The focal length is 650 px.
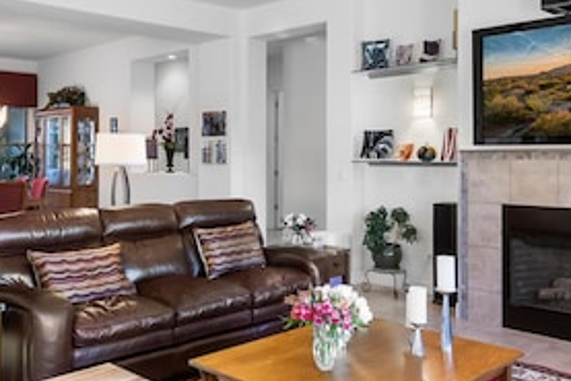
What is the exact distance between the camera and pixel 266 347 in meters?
2.85

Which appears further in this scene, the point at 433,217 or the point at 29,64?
the point at 29,64

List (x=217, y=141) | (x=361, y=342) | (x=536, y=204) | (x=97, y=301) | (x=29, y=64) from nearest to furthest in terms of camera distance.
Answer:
(x=361, y=342)
(x=97, y=301)
(x=536, y=204)
(x=217, y=141)
(x=29, y=64)

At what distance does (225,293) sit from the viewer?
384cm

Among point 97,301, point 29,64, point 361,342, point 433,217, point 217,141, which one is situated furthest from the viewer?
point 29,64

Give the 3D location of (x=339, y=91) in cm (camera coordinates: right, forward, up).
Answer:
(51, 628, 97)

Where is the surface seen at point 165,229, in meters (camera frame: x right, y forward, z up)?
(-0.81, 4.31, -0.26)

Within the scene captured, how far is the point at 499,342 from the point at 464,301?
586mm

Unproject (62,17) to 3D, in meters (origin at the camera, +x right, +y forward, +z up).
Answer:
(-2.16, 6.07, 1.68)

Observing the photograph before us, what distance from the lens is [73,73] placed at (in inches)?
386

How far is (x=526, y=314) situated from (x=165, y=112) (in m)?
5.56

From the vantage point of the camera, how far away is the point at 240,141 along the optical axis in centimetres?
718

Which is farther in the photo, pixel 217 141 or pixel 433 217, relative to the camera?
pixel 217 141

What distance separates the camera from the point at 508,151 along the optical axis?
4.68m

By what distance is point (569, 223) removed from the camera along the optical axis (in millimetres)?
4415

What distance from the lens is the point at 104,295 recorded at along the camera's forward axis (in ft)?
11.8

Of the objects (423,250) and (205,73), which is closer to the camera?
(423,250)

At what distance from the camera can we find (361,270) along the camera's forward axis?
6.36 meters

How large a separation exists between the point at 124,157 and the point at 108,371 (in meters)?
3.51

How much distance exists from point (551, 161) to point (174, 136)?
16.4 feet

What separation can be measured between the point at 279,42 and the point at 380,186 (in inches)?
112

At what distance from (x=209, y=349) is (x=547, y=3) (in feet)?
9.91

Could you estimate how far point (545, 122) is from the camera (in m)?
4.42
